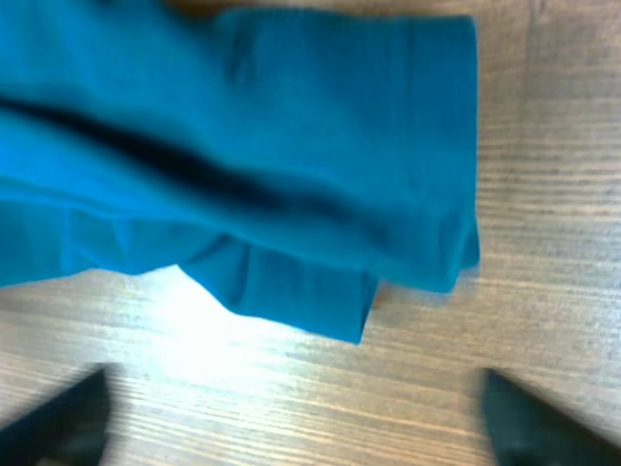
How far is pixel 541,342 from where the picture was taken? Approximately 18.1 cm.
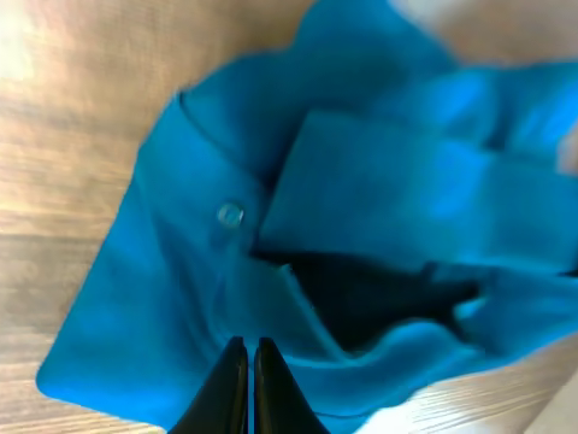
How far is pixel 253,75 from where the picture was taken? Approximately 17.5 cm.
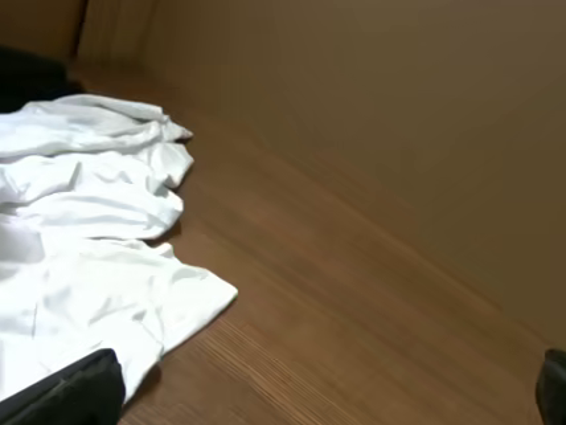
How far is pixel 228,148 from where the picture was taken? Approximately 61.6 cm.
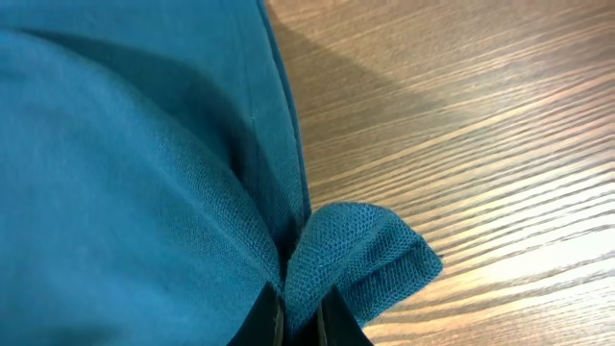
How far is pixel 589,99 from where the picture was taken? Approximately 21.9 cm.
